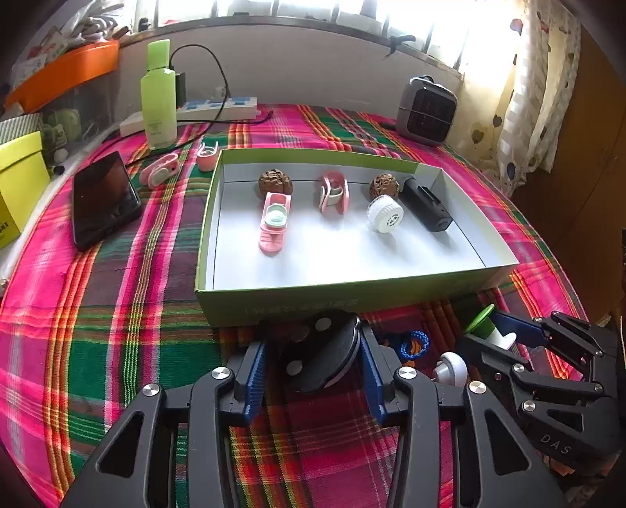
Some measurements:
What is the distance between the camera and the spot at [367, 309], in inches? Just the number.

5.5

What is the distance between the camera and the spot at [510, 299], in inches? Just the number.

6.8

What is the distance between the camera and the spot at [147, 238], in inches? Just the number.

6.0

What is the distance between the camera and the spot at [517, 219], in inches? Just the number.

11.5

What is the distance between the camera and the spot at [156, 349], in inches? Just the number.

4.2

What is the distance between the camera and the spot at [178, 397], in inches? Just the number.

2.6

